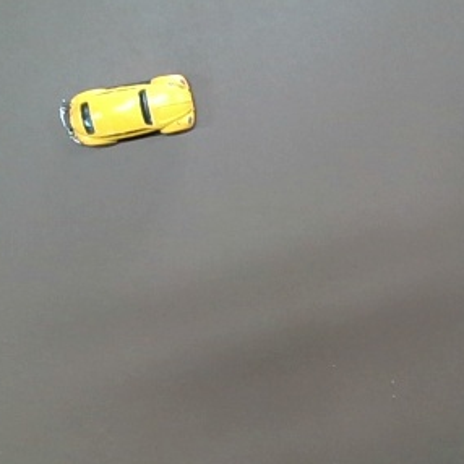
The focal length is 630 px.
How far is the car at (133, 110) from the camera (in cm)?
54.4
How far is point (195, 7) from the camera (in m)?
0.538
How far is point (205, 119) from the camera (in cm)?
55.9
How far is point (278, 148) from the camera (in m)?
0.568
